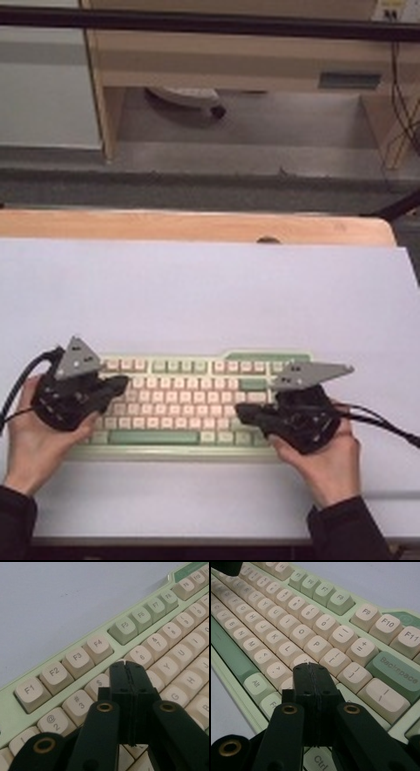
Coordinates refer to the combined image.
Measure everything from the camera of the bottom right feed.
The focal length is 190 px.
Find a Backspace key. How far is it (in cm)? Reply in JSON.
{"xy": [398, 676], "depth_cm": 12.0}
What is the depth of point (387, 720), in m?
0.114
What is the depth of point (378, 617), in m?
0.147
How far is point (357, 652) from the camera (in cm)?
13.5
